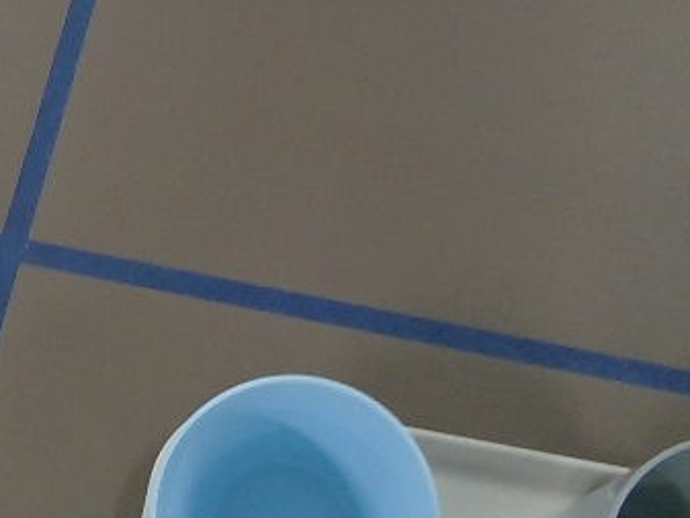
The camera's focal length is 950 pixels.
nearest to cam (point [510, 406]|point [275, 394]):
Point [275, 394].
estimated 3D distance, point [240, 504] to point [324, 476]:
3.1 centimetres.
point [240, 504] camera distance:
32.7 centimetres.
range to point [29, 367]:
33.7 centimetres.
range point [275, 394] to point [496, 50]:
20.2 centimetres.
